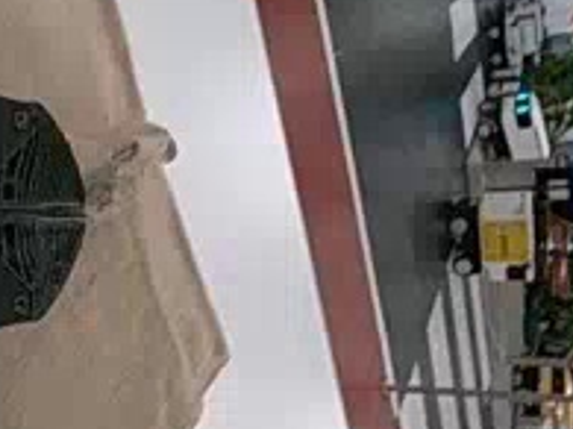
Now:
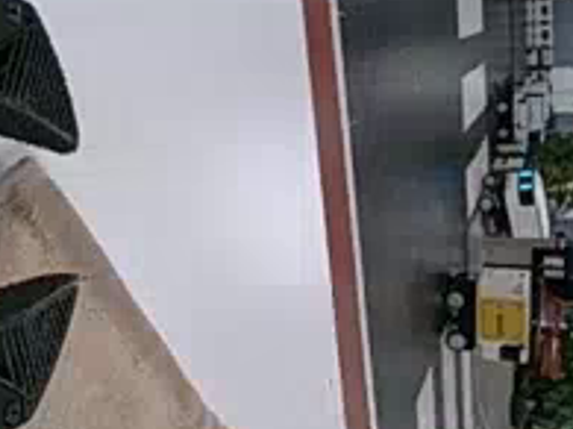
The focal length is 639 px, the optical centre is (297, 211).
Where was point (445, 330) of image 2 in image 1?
[450, 257]
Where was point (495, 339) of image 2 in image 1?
[500, 260]
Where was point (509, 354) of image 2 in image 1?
[516, 273]
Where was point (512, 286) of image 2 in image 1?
[514, 207]
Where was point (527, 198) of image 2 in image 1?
[524, 120]
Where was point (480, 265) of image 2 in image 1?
[481, 191]
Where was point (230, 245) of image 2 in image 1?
[179, 99]
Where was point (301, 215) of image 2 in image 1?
[249, 83]
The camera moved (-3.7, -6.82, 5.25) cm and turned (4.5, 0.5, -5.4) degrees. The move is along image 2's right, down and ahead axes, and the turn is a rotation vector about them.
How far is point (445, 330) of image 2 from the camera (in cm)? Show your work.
Match in image 1: (450, 257)
Lens distortion: small
Without the rotation = (450, 257) rotated by (-4.5, -0.5, 5.4) degrees = (438, 322)
Disparity in y = 322 − 330 = -8 px, too small to triangulate
Depth by eye ≈ 552.5 cm
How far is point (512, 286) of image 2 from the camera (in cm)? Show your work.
Match in image 1: (514, 207)
Lens distortion: small
Without the rotation = (514, 207) rotated by (-4.5, -0.5, 5.4) degrees = (506, 277)
Disparity in y = 277 − 286 = -9 px, too small to triangulate
Depth by eye ≈ 523.2 cm
